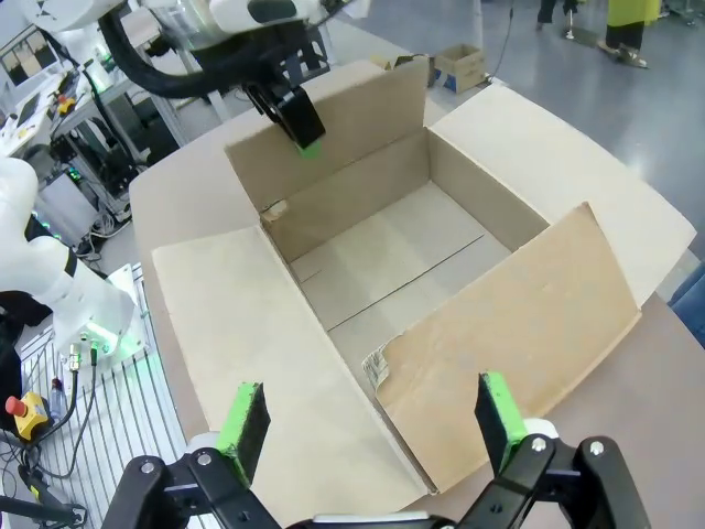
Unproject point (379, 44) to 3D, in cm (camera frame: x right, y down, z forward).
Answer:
(20.0, -172.5, 266.3)

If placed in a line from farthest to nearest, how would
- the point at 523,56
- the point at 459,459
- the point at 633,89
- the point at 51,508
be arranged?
the point at 523,56, the point at 633,89, the point at 51,508, the point at 459,459

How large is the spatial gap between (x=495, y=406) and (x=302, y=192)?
39.3 centimetres

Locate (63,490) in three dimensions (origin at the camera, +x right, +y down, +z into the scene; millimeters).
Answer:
(-555, 416, 534)

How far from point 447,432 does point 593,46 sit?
2995mm

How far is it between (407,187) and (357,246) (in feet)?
0.37

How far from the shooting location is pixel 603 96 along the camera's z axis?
1.82 m

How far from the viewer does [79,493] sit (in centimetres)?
53.0

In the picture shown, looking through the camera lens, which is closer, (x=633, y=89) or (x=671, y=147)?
(x=671, y=147)

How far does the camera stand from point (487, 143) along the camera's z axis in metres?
0.45

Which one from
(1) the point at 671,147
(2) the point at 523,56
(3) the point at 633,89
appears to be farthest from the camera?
(2) the point at 523,56

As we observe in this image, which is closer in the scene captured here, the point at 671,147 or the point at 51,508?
the point at 51,508

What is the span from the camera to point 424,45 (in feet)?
8.32

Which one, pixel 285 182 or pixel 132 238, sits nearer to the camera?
pixel 285 182

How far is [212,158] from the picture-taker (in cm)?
72.2

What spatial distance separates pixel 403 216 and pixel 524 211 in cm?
18.1

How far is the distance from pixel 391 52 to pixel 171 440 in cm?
278.4

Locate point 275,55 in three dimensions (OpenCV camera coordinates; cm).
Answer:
(-6.2, -17.4, 28.2)

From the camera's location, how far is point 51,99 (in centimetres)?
157.3

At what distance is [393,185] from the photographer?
537 millimetres

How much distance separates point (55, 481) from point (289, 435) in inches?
25.74

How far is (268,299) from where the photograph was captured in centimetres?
38.4

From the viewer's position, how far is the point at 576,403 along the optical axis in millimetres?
364
